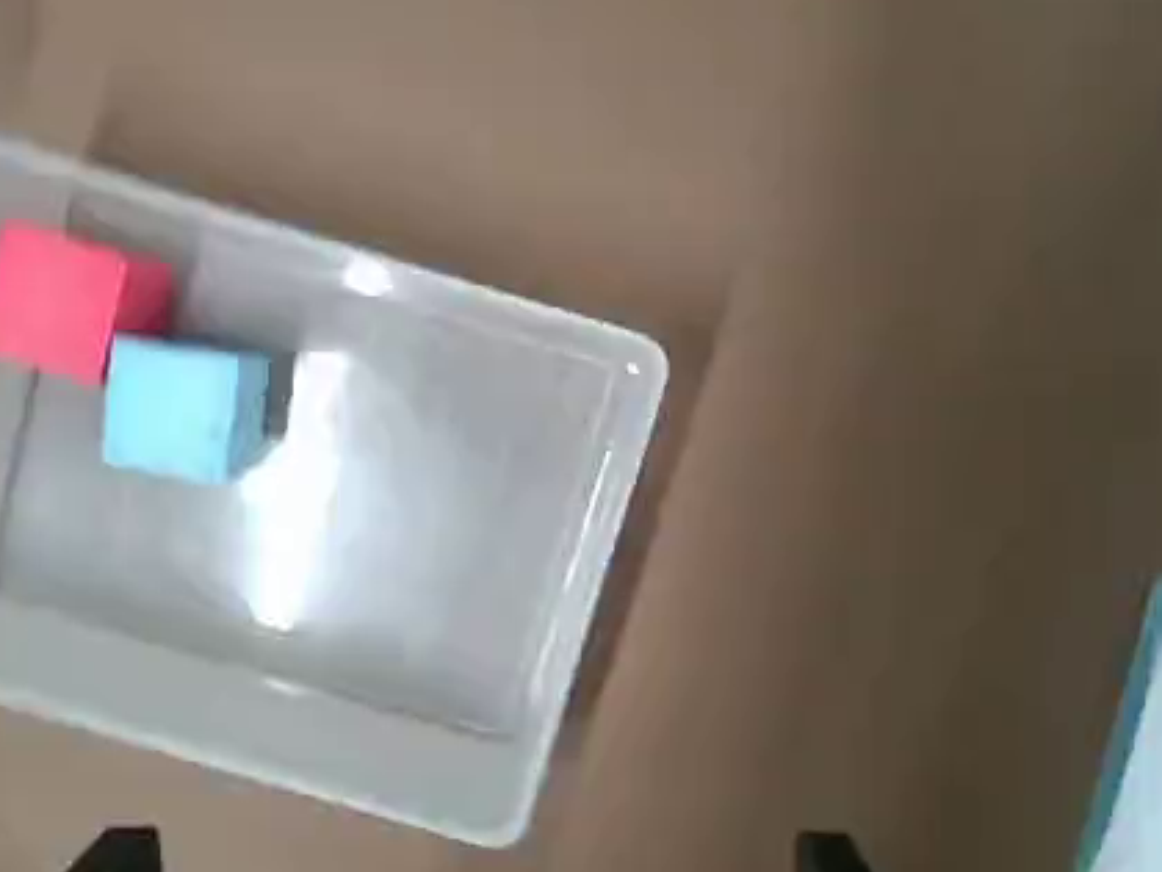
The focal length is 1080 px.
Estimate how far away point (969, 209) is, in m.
0.541
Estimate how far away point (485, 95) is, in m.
0.539
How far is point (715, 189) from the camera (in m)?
0.543
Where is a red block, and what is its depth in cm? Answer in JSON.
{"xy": [59, 292], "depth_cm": 49.5}
